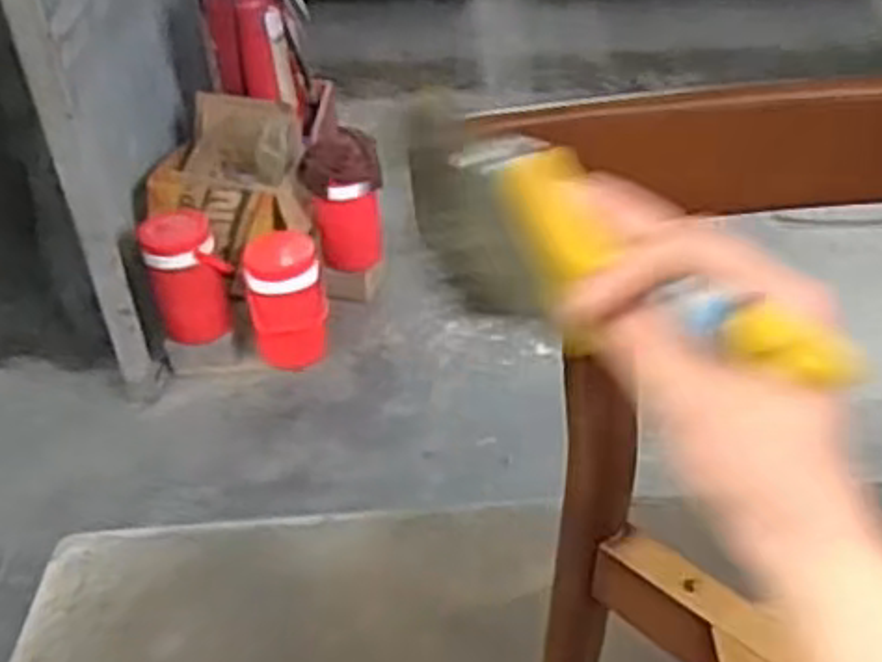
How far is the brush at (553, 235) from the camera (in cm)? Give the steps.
Edge pixels: (407, 176), (860, 378)
Real size across the line of sight ~ 19.3 cm
Size in the image = sqrt((860 - 407)**2 + (378 - 176)**2) = 496 px
Focal length ~ 1110 px
Distance = focal length * real size / size in the image = 1110 * 19.3 / 496 = 43.2 cm
